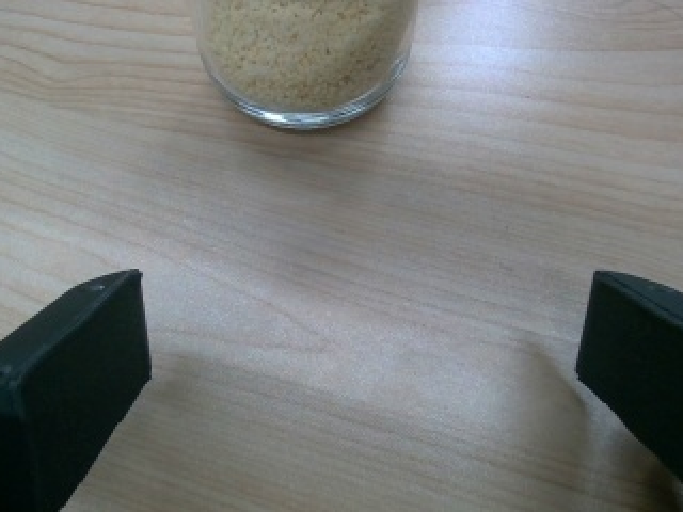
* **the grain jar at <306, 58> range from camera:** 109 mm
* **viewer distance to the spot at <112, 440>:** 95 mm
* **measured depth of the spot at <261, 414>:** 97 mm
* **the spot at <438, 56> depth (from camera):** 151 mm
